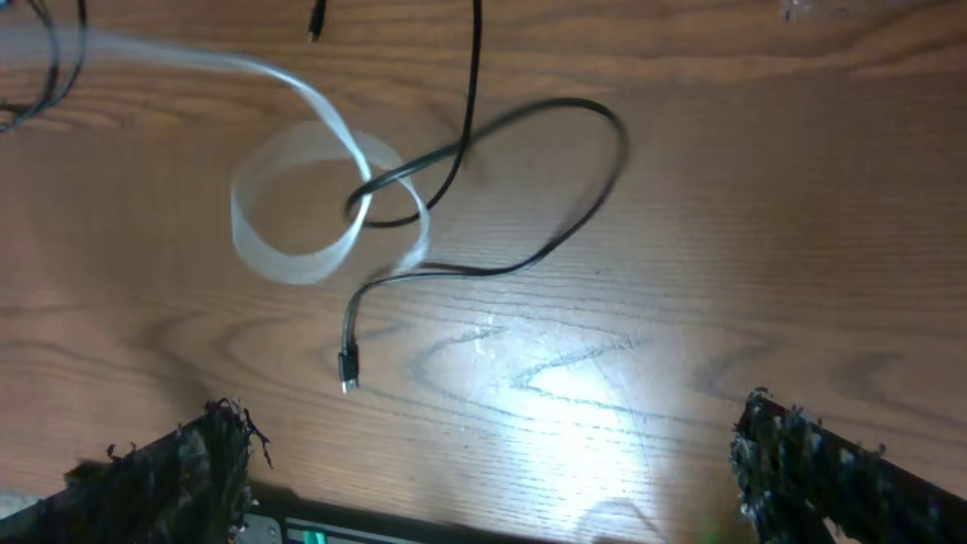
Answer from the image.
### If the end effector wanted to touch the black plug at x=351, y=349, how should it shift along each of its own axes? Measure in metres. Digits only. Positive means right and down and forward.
-0.118, 0.179, 0.301

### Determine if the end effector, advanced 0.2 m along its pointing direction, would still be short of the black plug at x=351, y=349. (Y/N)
Y

